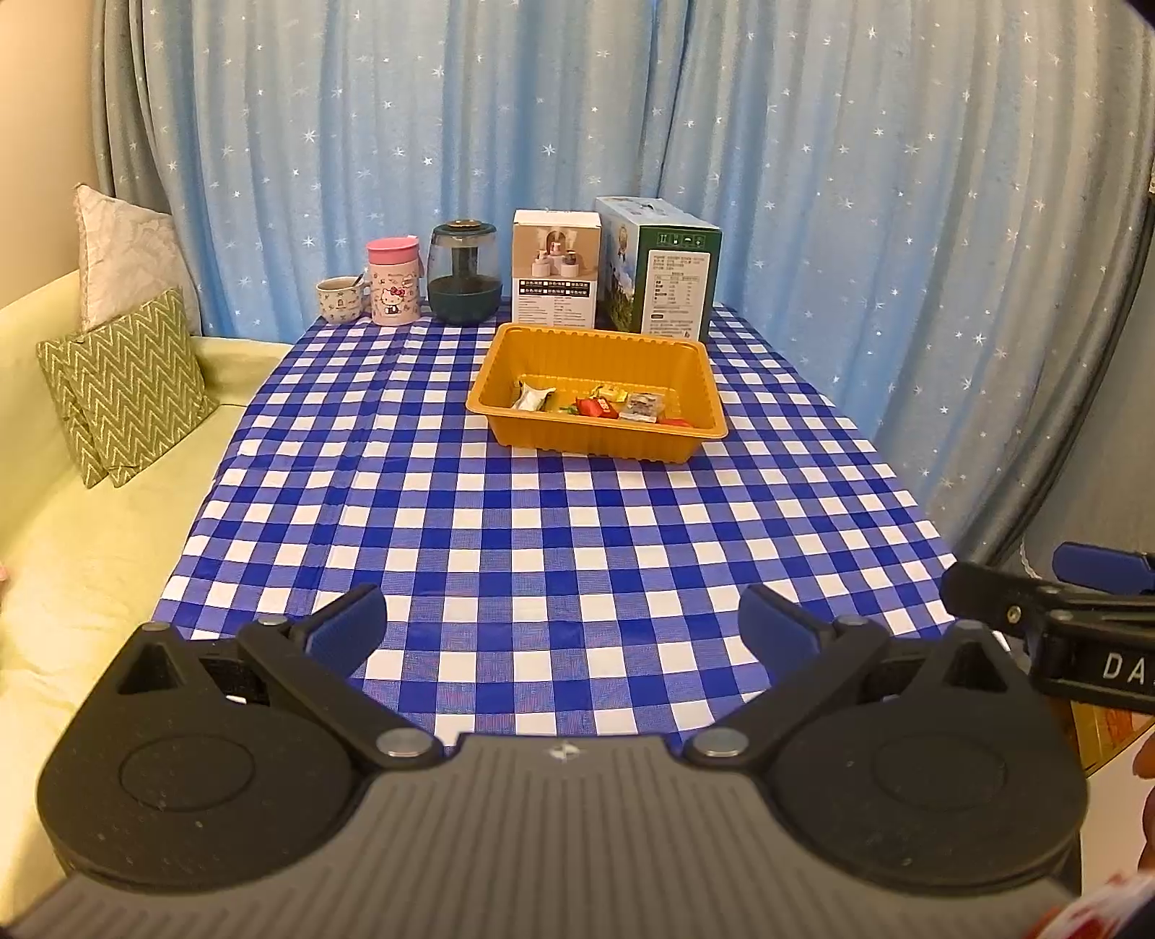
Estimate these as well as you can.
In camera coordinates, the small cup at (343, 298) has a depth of thirty-three inches.
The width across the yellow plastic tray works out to eleven inches.
